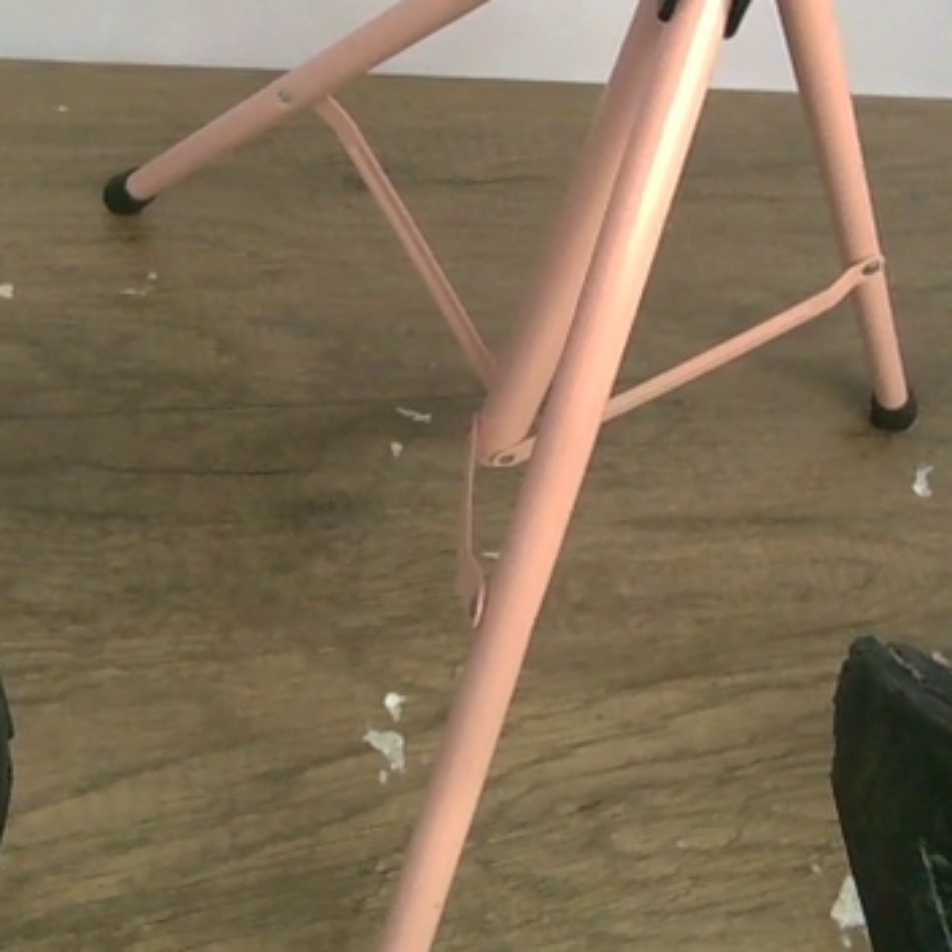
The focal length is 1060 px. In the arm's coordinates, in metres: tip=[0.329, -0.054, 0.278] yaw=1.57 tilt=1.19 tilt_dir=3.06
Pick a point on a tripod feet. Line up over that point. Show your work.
Tripod feet: at (120, 200)
Going straight down, the gripper lands: below the picture
Error right in the picture ≈ -0.093 m
Error up in the picture ≈ 0.331 m
Picture right, in the arm's axes = (cos(yaw), sin(yaw)) = (cos(1.57), sin(1.57)) = (0.001, 1.000)
Picture up, in the arm's axes = (-sin(yaw), cos(yaw)) = (-1.000, 0.001)
Move = error right · picture right + error up · picture up = -0.093 · (0.001, 1.000) + 0.331 · (-1.000, 0.001) = (-0.331, -0.093) m
Goal = tip + move = (0.329, -0.054) + (-0.331, -0.093) = (-0.002, -0.147) m
Distance to move = √((-0.331)² + (-0.093)²) = 0.344 m
Already lined up (within 0.02 m)? 0.344 ≥ 0.02, so no
